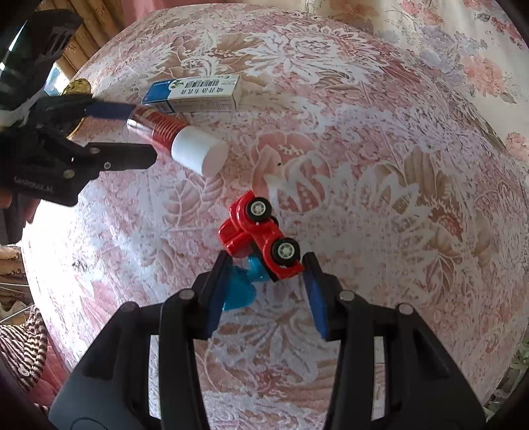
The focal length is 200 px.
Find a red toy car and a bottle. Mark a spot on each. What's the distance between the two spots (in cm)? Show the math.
Red toy car: at (250, 229), depth ≈ 10.0 cm
Bottle: at (199, 151), depth ≈ 13.7 cm
Gap across the image ≈ 6.5 cm
Depth gap = 13.7 − 10.0 = 3.7 cm
Straight-line distance = √(gap across the image² + depth gap²) = √(6.5² + 3.7²) = 7.5 cm
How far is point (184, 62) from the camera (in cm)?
21.8
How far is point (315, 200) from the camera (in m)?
0.153
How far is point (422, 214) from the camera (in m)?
0.144
